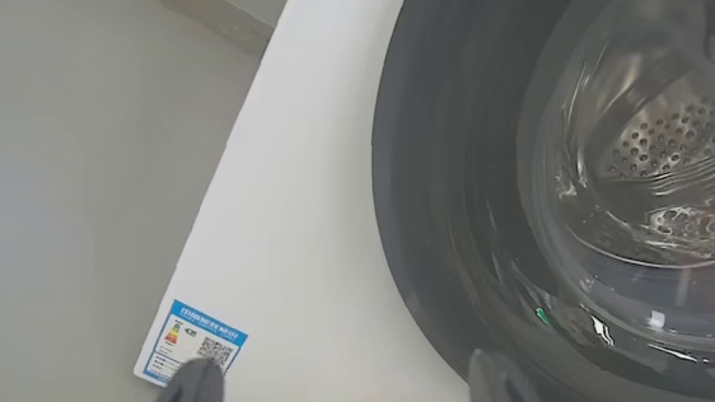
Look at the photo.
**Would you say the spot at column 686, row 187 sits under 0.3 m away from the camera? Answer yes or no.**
no

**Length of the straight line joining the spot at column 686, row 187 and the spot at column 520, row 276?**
0.143 m

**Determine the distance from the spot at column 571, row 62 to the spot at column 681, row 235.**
0.187 m

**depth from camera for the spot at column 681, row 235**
0.465 m

